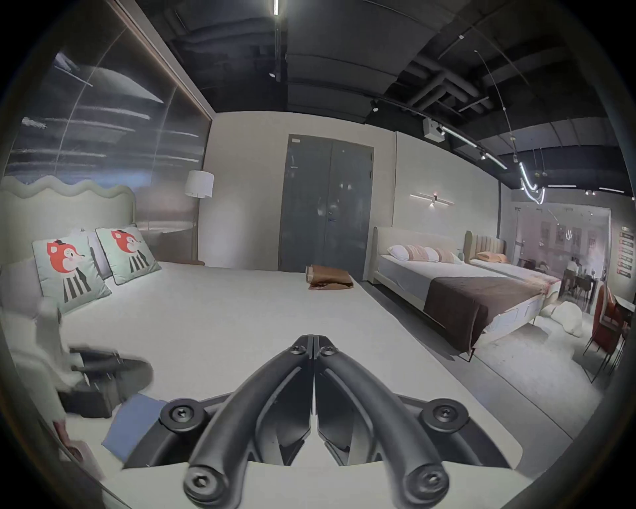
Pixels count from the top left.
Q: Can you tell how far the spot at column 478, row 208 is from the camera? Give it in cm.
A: 329.6 cm.
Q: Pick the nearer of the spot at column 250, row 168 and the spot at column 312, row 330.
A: The spot at column 312, row 330.
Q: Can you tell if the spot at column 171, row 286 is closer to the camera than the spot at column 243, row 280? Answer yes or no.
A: Yes.
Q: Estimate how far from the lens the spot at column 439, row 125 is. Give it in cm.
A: 209.3 cm.
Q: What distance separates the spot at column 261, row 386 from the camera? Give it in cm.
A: 6.2 cm.
